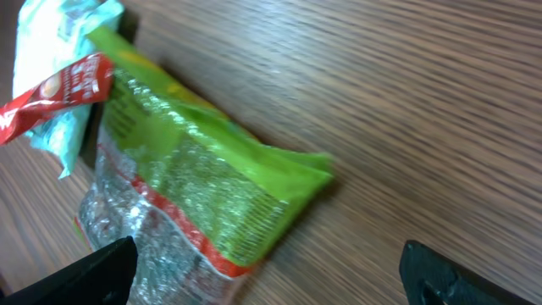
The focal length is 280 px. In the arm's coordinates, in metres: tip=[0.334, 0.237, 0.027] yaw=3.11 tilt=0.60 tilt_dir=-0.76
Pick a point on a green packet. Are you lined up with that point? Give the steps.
Green packet: at (240, 183)
Where the gripper would land if lowered straight down: (305, 223)
Gap right in the picture ≈ -0.021 m
Gap up in the picture ≈ 0.020 m
Picture right, in the arm's axes = (cos(yaw), sin(yaw)) = (cos(3.11), sin(3.11)) = (-1.000, 0.032)
Picture up, in the arm's axes = (-sin(yaw), cos(yaw)) = (-0.032, -1.000)
Move = gap right * picture right + gap up * picture up = -0.021 * (-1.000, 0.032) + 0.020 * (-0.032, -1.000) = (0.020, -0.021) m
New position = tip + move = (0.334, 0.237) + (0.020, -0.021) = (0.354, 0.216) m
Distance to move = sqrt(0.020^2 + (-0.021)^2) = 0.029 m
Lined up (within 0.02 m)? 0.029 >= 0.02, so no
